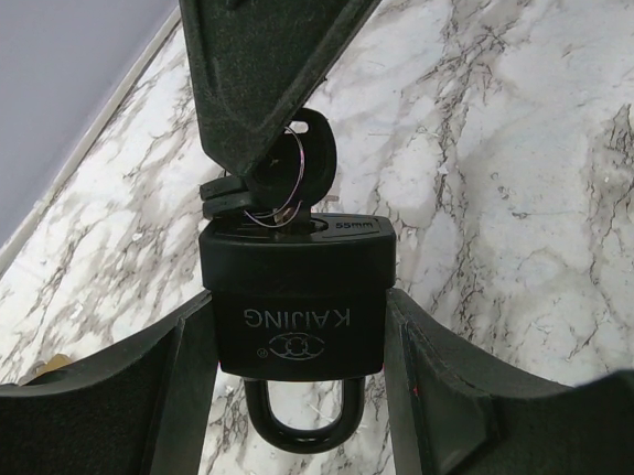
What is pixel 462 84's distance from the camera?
353 mm

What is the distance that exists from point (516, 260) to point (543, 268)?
0.016 meters

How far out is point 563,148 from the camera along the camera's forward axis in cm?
29.9

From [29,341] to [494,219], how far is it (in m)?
0.416

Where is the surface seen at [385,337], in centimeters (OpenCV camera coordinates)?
(2.1, 3.1, 13.4)

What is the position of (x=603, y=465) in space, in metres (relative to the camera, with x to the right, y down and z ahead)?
(0.026, 0.020, 0.038)

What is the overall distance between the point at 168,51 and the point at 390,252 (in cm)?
51.0

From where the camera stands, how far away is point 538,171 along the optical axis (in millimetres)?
298

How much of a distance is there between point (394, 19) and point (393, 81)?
80 millimetres

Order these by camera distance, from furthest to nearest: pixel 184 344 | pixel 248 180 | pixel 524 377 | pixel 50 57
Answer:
pixel 50 57 > pixel 248 180 > pixel 184 344 > pixel 524 377

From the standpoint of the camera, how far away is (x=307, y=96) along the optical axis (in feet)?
0.317

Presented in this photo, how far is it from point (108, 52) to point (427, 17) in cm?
38.2

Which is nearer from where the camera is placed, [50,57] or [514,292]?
[514,292]

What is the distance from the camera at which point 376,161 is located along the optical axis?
34.9cm

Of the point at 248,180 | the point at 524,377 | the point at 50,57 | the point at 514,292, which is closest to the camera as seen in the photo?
the point at 524,377

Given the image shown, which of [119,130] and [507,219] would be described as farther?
[119,130]

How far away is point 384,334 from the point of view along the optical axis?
13.5 centimetres

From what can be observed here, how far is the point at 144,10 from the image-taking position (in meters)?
0.557

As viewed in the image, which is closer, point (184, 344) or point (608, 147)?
point (184, 344)

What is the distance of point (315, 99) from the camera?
403 millimetres

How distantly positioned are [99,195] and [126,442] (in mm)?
437

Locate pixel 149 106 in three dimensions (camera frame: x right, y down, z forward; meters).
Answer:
(-0.190, -0.149, 0.494)

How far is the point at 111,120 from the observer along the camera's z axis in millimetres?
509
